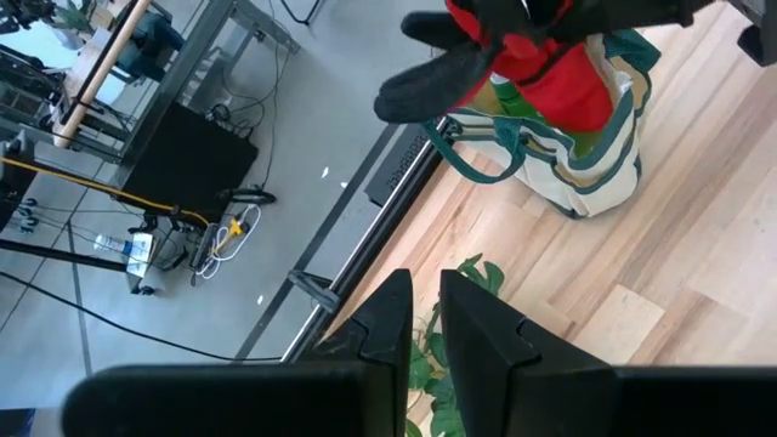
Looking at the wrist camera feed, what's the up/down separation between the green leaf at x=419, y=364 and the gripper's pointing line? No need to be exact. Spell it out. down: seventeen centimetres
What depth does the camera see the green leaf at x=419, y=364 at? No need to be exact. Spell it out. thirty-three centimetres
